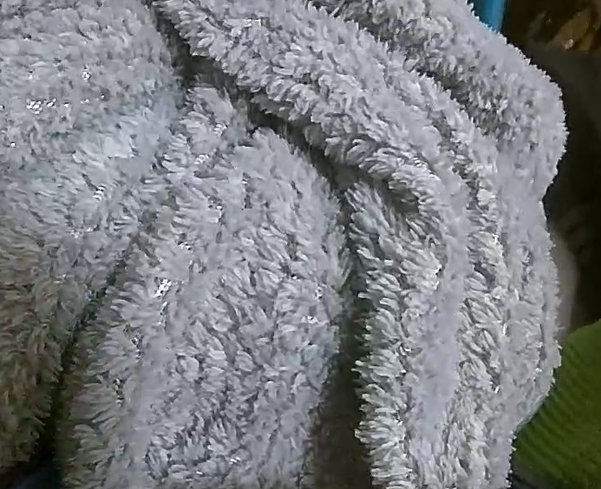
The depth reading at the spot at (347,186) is 4.2 inches.
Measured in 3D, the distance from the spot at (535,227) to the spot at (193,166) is 2.6 inches.
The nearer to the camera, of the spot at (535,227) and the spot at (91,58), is the spot at (91,58).
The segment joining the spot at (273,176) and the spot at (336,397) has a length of 1.5 inches.
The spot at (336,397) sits 4.0 inches from the camera.
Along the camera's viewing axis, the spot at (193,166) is 4.1 inches out.
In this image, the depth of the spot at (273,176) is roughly 4.2 inches.
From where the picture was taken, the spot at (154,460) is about 3.7 inches away.
